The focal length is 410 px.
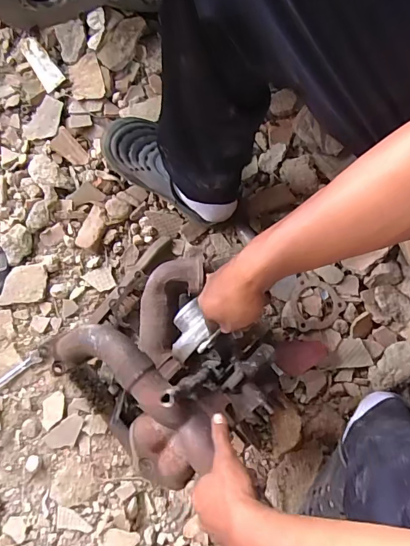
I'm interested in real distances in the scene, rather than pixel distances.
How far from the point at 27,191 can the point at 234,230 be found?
394mm

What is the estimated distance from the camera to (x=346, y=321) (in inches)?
28.17

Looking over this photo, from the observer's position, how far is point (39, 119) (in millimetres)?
764

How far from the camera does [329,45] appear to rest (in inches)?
12.95

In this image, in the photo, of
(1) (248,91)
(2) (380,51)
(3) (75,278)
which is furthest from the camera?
(3) (75,278)

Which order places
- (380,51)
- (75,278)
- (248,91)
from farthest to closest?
(75,278) → (248,91) → (380,51)

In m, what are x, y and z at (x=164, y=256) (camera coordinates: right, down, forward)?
(-0.074, -0.035, 0.750)

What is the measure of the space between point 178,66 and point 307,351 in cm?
48.0

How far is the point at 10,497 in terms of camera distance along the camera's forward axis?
72.2cm

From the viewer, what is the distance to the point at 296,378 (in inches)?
28.30

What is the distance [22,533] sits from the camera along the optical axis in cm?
71.3

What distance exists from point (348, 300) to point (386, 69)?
17.78 inches

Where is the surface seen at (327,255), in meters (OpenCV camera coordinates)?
(0.113, -0.019, 0.382)

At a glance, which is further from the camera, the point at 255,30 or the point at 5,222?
the point at 5,222

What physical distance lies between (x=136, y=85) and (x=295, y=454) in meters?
0.713

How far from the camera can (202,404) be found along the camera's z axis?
1.893ft

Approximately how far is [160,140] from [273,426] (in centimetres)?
49.1

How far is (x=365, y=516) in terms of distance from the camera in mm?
503

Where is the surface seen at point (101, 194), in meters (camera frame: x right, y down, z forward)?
(-0.193, -0.152, 0.765)

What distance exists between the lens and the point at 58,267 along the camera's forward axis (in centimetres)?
75.6

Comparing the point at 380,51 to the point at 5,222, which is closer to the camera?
the point at 380,51

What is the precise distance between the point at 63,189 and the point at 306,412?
0.580 metres

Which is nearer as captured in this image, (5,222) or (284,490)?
(284,490)
